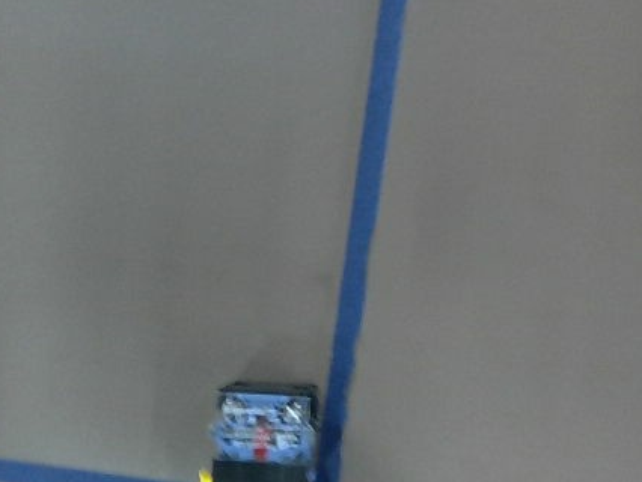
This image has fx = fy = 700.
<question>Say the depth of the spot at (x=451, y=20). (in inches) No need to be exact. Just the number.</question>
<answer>10</answer>
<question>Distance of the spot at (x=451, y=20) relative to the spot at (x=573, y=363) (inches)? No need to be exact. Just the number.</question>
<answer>5</answer>
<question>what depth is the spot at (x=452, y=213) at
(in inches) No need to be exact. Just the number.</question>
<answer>10</answer>
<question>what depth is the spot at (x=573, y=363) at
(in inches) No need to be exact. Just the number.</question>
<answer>10</answer>
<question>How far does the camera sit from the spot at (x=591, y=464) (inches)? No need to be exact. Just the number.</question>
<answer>10</answer>
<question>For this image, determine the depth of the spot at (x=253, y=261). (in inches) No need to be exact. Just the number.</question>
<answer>10</answer>
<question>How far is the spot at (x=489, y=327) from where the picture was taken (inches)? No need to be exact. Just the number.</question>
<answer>10</answer>
